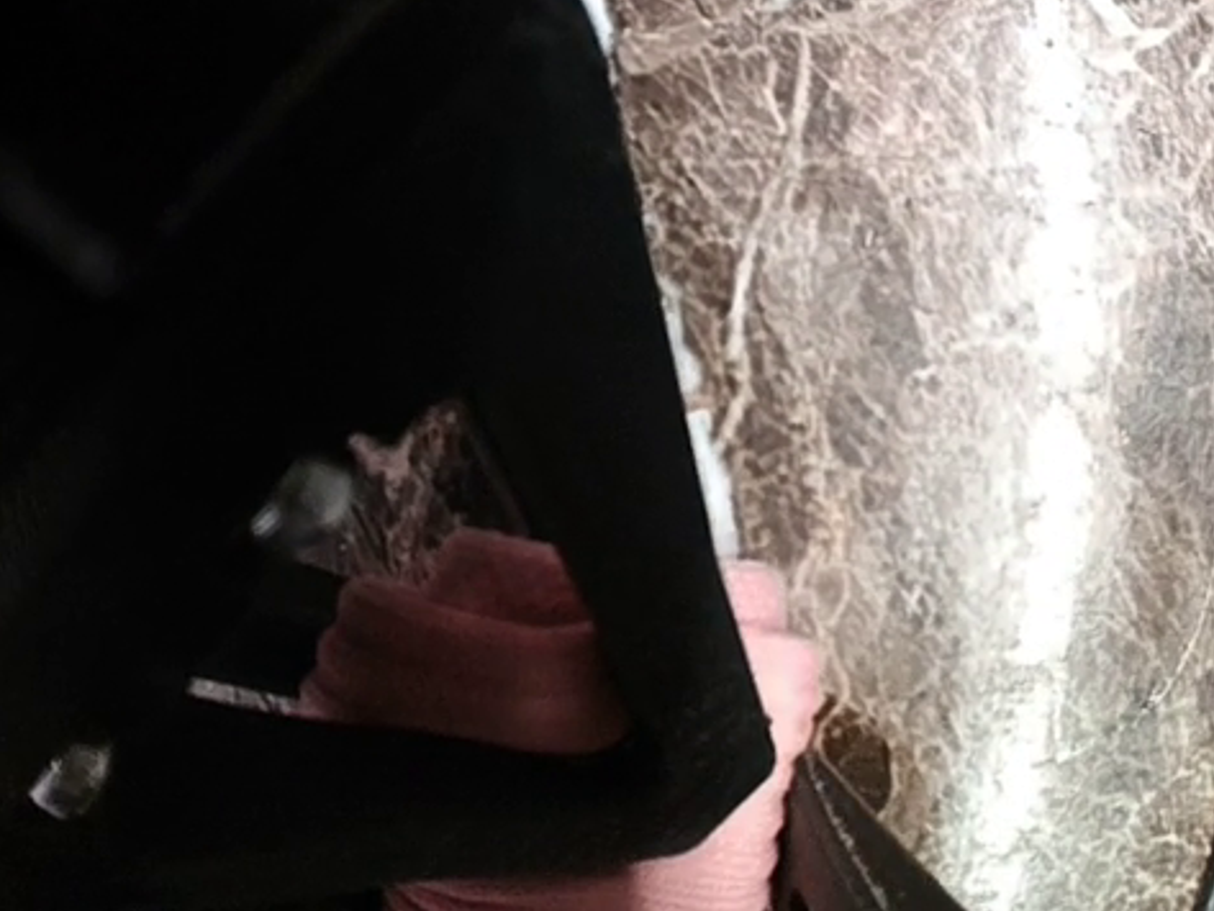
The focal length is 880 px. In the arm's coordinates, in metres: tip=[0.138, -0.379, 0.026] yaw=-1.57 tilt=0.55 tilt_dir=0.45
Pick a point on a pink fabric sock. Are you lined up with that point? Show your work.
Pink fabric sock: at (483, 655)
Spot straight below the gripper: (570, 804)
Offset right in the picture ≈ 0.000 m
Offset up in the picture ≈ 0.026 m
Picture right, in the arm's axes = (cos(yaw), sin(yaw)) = (cos(-1.57), sin(-1.57)) = (0.001, -1.000)
Picture up, in the arm's axes = (-sin(yaw), cos(yaw)) = (1.000, 0.001)
Move = offset right × picture right + offset up × picture up = 0.000 × (0.001, -1.000) + 0.026 × (1.000, 0.001) = (0.026, 0.000) m
New position = tip + move = (0.138, -0.379) + (0.026, 0.000) = (0.164, -0.379) m
Length of the move = √(0.026² + 0.000²) = 0.026 m
Lined up (within 0.02 m)? 0.026 ≥ 0.02, so no
